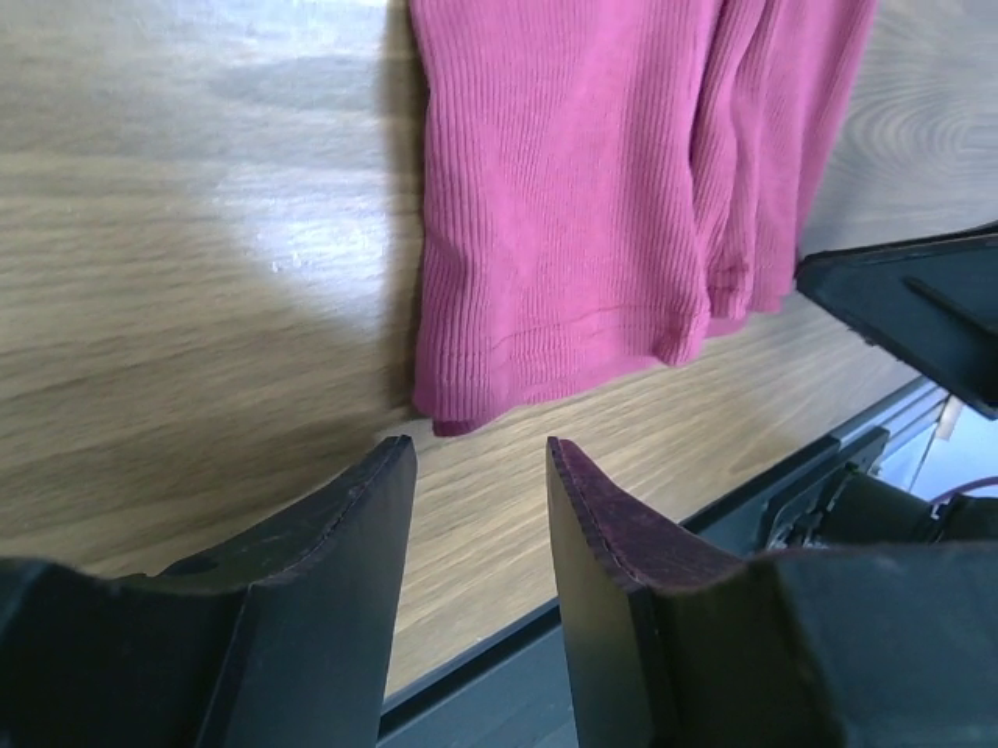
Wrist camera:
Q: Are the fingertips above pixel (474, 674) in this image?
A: Yes.
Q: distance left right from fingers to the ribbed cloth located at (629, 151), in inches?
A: That's 1.6 in to the right.
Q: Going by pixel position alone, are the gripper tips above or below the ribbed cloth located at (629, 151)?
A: In the image, the gripper tips are below the ribbed cloth located at (629, 151).
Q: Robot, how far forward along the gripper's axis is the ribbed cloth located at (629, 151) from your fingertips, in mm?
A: Estimated 70 mm.
